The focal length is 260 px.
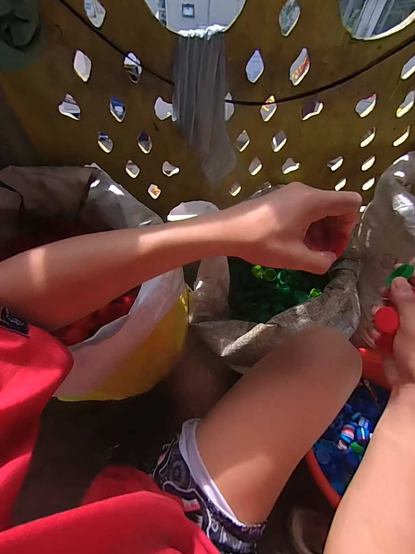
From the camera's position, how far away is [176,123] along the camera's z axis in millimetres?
505

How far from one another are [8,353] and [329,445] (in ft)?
2.532

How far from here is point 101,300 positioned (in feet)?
0.910

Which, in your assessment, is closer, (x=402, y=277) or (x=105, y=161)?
(x=402, y=277)

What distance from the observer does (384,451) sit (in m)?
0.264

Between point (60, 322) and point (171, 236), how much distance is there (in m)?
0.150

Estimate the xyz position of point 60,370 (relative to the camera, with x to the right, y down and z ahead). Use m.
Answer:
(-0.130, 0.083, 0.231)

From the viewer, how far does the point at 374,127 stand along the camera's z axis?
552 millimetres

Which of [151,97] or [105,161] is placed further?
[105,161]

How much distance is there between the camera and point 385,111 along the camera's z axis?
52.3 cm

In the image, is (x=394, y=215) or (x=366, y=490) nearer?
(x=366, y=490)

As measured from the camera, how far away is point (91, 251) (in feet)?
0.754

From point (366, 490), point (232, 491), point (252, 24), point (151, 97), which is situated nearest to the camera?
point (366, 490)

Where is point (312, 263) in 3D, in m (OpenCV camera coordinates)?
(0.098, -0.012, 0.242)

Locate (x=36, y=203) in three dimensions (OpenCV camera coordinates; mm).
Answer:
(-336, -146, 513)

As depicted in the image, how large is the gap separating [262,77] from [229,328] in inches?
19.19

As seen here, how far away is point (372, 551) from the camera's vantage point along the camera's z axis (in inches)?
9.22

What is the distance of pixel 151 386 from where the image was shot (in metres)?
0.493

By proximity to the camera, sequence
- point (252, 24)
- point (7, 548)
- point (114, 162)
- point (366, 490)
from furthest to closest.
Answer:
point (114, 162) → point (252, 24) → point (366, 490) → point (7, 548)

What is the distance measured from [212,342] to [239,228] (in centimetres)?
39.1

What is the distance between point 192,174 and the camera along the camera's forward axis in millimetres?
616

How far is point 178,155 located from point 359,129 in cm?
39.2

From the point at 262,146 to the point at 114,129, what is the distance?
12.22 inches
